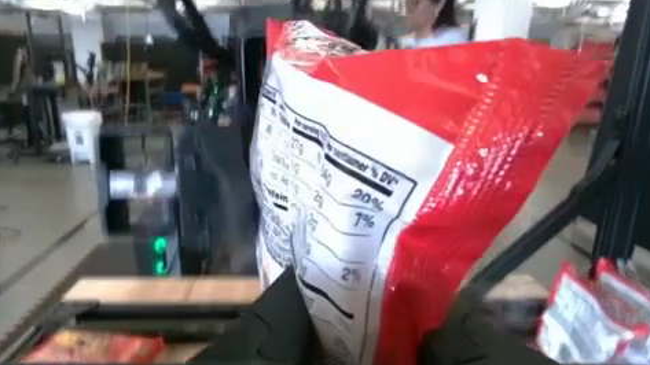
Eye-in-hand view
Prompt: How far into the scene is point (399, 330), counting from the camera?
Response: It's roughly 0.08 metres from the lens.

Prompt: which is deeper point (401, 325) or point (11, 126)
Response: Probably point (11, 126).

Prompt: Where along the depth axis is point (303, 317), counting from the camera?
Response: Around 0.07 metres.

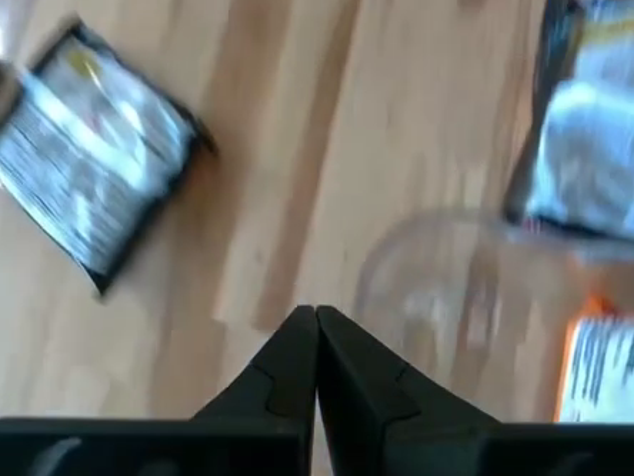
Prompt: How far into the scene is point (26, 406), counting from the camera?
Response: It's roughly 0.27 metres from the lens.

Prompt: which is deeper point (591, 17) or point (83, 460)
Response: Probably point (591, 17).

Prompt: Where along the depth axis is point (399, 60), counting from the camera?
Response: Around 0.28 metres.

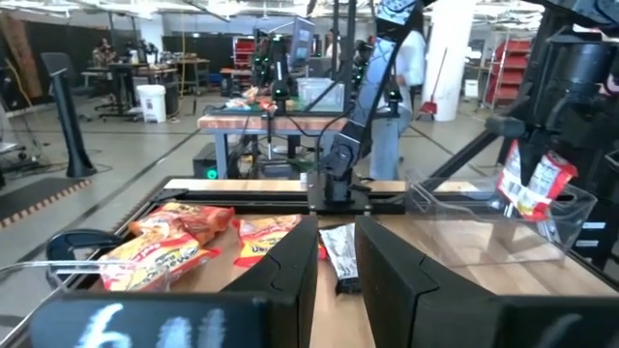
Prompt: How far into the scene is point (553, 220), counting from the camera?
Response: It's roughly 0.47 metres from the lens.

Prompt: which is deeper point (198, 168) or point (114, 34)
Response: Probably point (114, 34).

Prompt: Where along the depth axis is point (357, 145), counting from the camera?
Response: Around 0.58 metres.

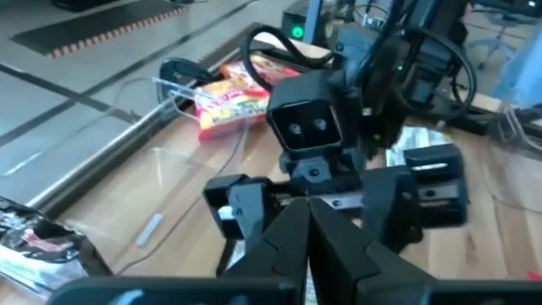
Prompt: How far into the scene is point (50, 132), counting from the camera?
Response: It's roughly 1.76 metres from the lens.

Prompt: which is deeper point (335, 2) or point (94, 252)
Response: Probably point (335, 2).

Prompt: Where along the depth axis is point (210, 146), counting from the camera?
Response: Around 0.49 metres.

